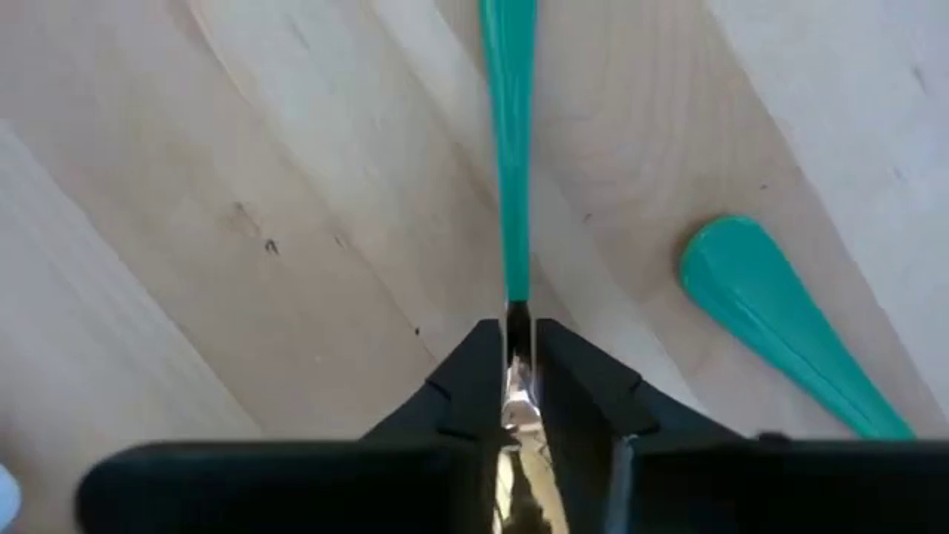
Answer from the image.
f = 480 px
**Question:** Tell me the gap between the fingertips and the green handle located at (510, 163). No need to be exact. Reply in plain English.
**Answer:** Roughly 42 mm.

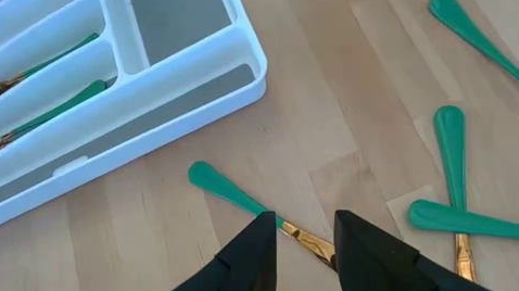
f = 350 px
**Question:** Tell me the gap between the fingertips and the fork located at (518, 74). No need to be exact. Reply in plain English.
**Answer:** Roughly 266 mm.

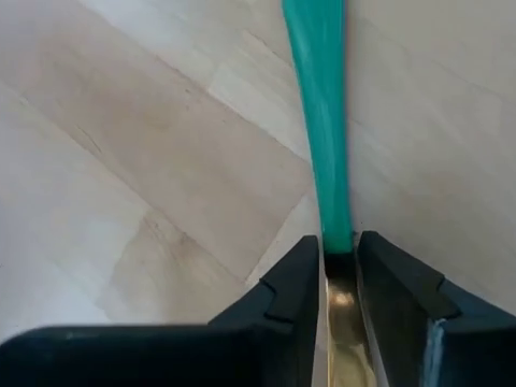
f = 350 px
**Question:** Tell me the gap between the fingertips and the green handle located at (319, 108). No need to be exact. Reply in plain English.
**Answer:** Roughly 45 mm.

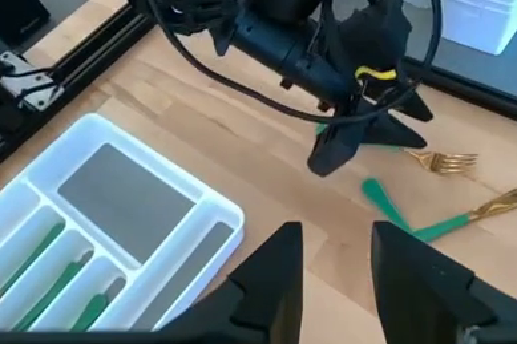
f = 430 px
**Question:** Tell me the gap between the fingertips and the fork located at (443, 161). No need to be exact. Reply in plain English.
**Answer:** Roughly 429 mm.

